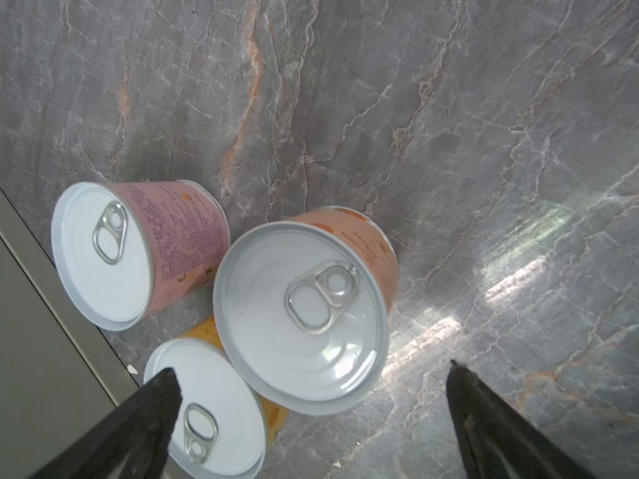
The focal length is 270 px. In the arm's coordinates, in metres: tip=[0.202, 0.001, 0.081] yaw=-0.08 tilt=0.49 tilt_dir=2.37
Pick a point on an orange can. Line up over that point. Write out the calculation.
Orange can: pixel (210, 414)
Where the gripper would land: (330, 349)
Offset right in the picture ≈ -0.065 m
Offset up in the picture ≈ -0.046 m
Picture right, in the arm's axes = (cos(yaw), sin(yaw)) = (cos(-0.08), sin(-0.08)) = (0.997, -0.080)
Picture up, in the arm's axes = (-sin(yaw), cos(yaw)) = (0.080, 0.997)
Move = offset right × picture right + offset up × picture up = -0.065 × (0.997, -0.080) + (-0.046) × (0.080, 0.997) = (-0.068, -0.041) m
New position = tip + move = (0.202, 0.001) + (-0.068, -0.041) = (0.134, -0.040) m
Length of the move = √((-0.068)² + (-0.041)²) = 0.079 m
Lined up before moving (within 0.02 m)? 0.079 ≥ 0.02, so no
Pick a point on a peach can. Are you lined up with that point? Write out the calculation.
Peach can: pixel (301, 310)
Where the gripper would land: (330, 349)
Offset right in the picture ≈ -0.013 m
Offset up in the picture ≈ 0.014 m
Picture right, in the arm's axes = (cos(yaw), sin(yaw)) = (cos(-0.08), sin(-0.08)) = (0.997, -0.080)
Picture up, in the arm's axes = (-sin(yaw), cos(yaw)) = (0.080, 0.997)
Move = offset right × picture right + offset up × picture up = -0.013 × (0.997, -0.080) + 0.014 × (0.080, 0.997) = (-0.012, 0.015) m
New position = tip + move = (0.202, 0.001) + (-0.012, 0.015) = (0.190, 0.016) m
Length of the move = √((-0.012)² + 0.015²) = 0.019 m
Lined up (within 0.02 m)? 0.019 < 0.02, so yes
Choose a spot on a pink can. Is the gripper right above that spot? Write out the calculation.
Pink can: pixel (135, 251)
Where the gripper would land: (330, 349)
Offset right in the picture ≈ -0.106 m
Offset up in the picture ≈ 0.032 m
Picture right, in the arm's axes = (cos(yaw), sin(yaw)) = (cos(-0.08), sin(-0.08)) = (0.997, -0.080)
Picture up, in the arm's axes = (-sin(yaw), cos(yaw)) = (0.080, 0.997)
Move = offset right × picture right + offset up × picture up = -0.106 × (0.997, -0.080) + 0.032 × (0.080, 0.997) = (-0.103, 0.040) m
New position = tip + move = (0.202, 0.001) + (-0.103, 0.040) = (0.099, 0.041) m
Length of the move = √((-0.103)² + 0.040²) = 0.110 m
Lined up (within 0.02 m)? 0.110 ≥ 0.02, so no
